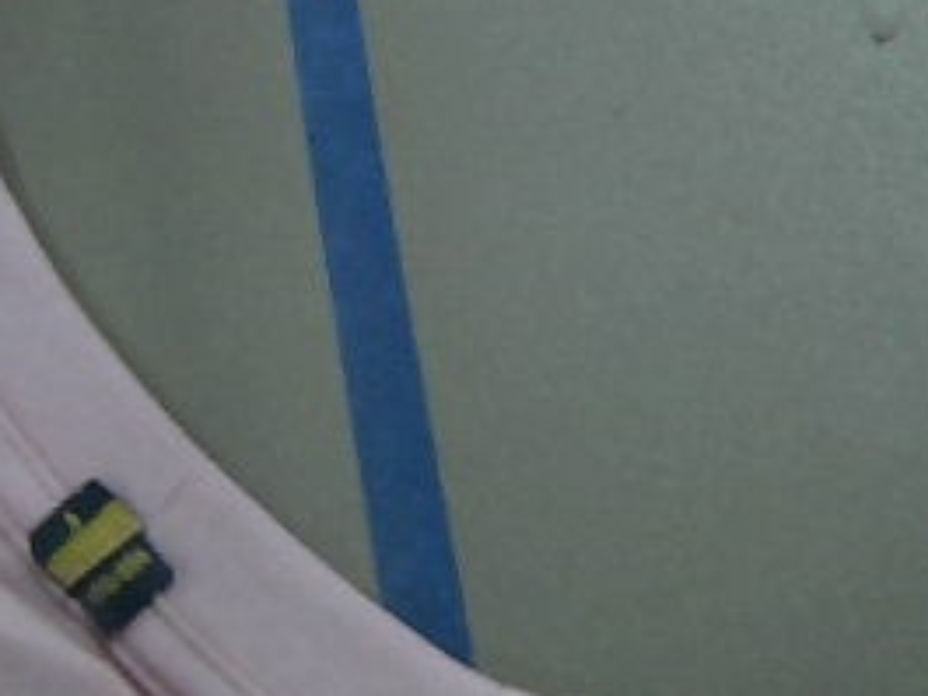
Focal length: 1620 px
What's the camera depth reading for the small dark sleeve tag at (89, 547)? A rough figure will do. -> 8 inches
